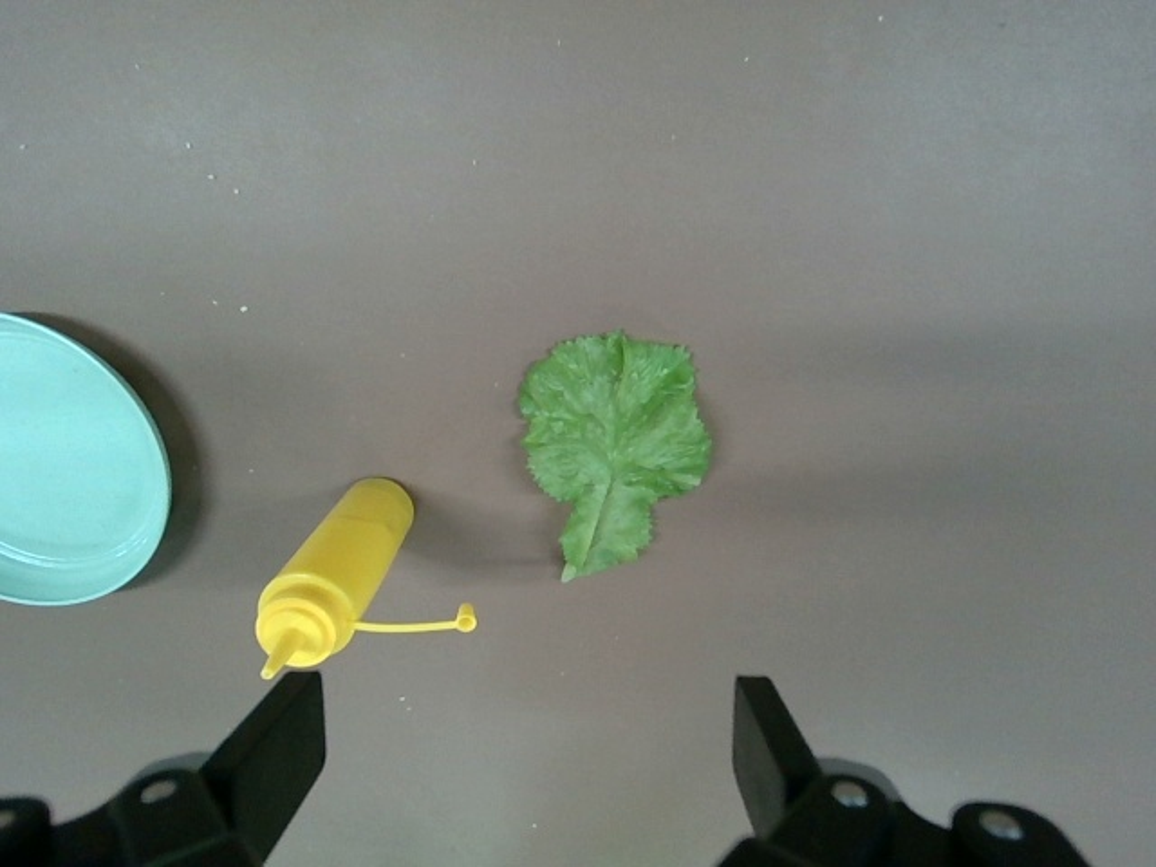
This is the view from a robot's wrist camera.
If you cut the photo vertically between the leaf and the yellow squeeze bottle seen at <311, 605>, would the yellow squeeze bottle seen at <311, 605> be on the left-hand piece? Yes
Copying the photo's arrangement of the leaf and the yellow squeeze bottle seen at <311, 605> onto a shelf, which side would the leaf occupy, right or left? Right
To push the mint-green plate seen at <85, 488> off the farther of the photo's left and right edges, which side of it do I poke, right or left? Left
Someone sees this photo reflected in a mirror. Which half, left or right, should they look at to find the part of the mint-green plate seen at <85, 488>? Right
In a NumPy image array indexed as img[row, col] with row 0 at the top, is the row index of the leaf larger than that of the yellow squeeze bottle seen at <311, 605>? No
